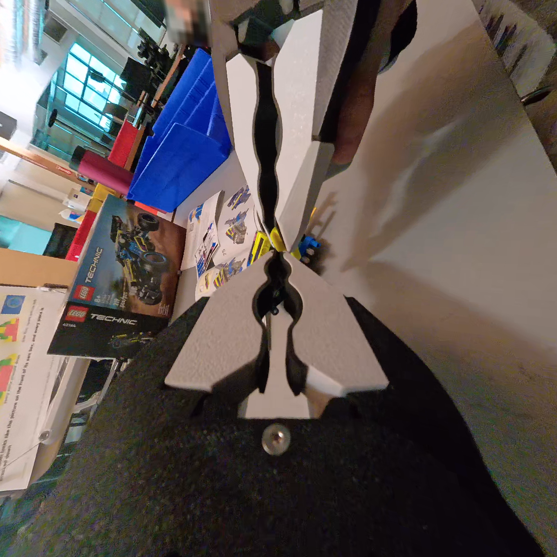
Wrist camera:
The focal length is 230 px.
Measured from the camera, the farther of the spot at (127,7) and the spot at (417,147) is the spot at (127,7).
Measured from the camera, the spot at (519,472) is 10.0 centimetres away.
The spot at (84,280) and the spot at (134,267) differ in depth, and the closer of them is the spot at (84,280).
Of the spot at (15,53) and the spot at (397,329), the one in front from the camera's view is the spot at (397,329).
